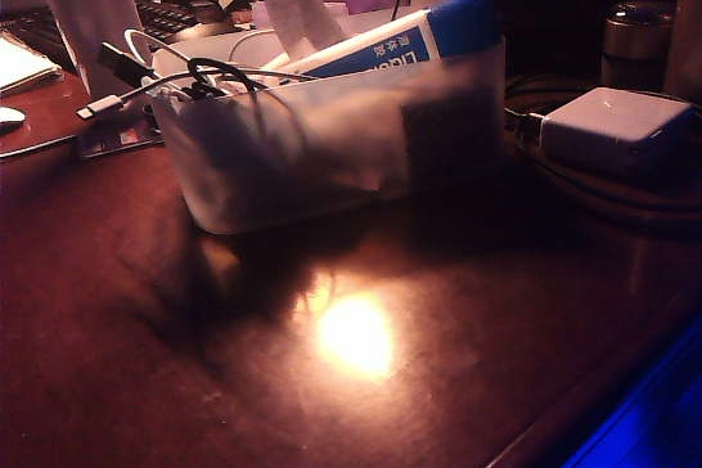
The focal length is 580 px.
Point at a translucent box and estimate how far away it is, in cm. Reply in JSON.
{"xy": [280, 154], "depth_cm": 35.2}
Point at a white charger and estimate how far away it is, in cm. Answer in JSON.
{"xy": [612, 131], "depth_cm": 38.7}
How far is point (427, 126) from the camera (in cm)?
37.3
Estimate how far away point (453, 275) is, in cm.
32.0
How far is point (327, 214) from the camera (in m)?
0.385
